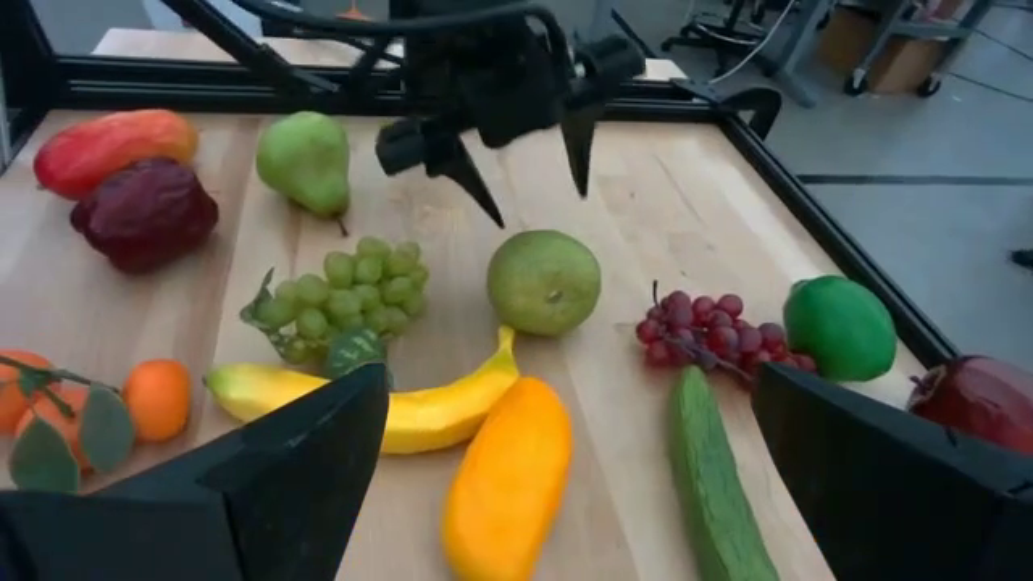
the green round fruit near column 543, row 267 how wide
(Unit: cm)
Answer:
7.8 cm
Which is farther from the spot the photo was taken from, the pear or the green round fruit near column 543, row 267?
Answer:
The pear
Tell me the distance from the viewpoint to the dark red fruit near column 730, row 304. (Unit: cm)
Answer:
37.5 cm
